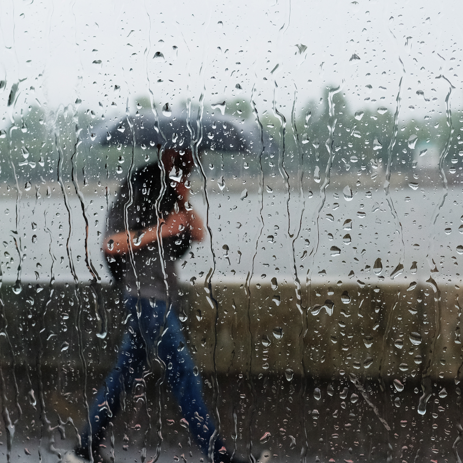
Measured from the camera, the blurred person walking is 3.38m away.
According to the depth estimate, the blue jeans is 3.36m from the camera.
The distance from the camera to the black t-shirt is 3.36m.
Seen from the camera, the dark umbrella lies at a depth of 3.29m.
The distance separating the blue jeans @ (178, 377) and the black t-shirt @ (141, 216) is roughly 0.84m.
